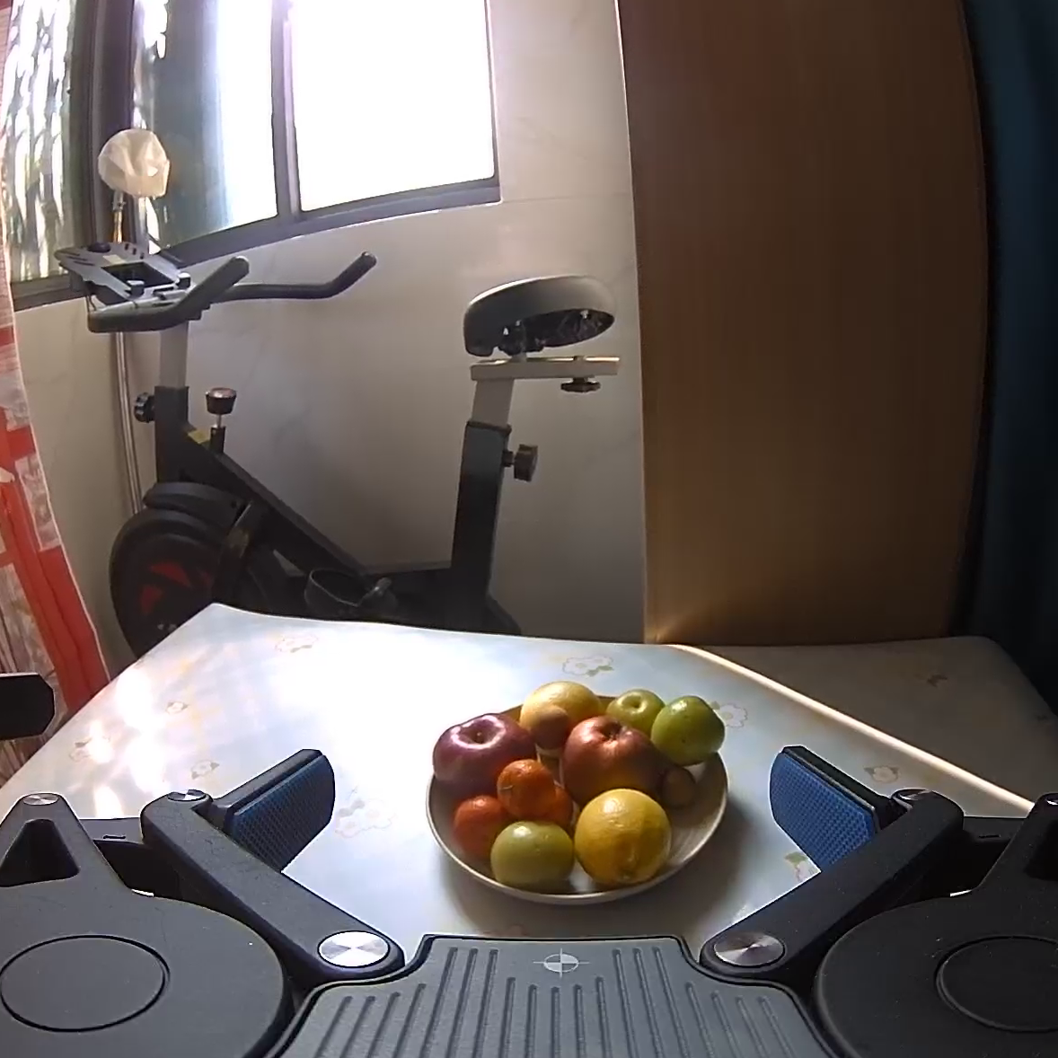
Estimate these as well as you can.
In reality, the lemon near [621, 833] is 5 centimeters wide.
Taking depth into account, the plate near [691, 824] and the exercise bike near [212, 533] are 98 centimeters apart.
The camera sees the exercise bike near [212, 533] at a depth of 105 centimeters.
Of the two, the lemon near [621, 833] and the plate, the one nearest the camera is the lemon.
